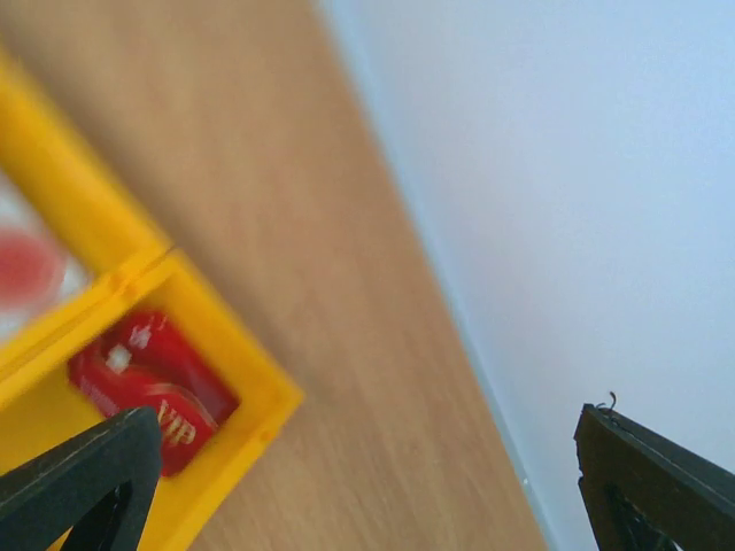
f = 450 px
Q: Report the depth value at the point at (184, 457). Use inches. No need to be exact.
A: 11 in
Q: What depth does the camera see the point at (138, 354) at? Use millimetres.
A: 274 mm
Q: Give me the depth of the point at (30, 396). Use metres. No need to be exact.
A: 0.26 m
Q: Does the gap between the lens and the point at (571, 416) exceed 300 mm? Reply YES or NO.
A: YES
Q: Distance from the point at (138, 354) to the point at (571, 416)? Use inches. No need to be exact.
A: 17 in
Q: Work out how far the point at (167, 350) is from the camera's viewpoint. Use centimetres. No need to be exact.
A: 28 cm
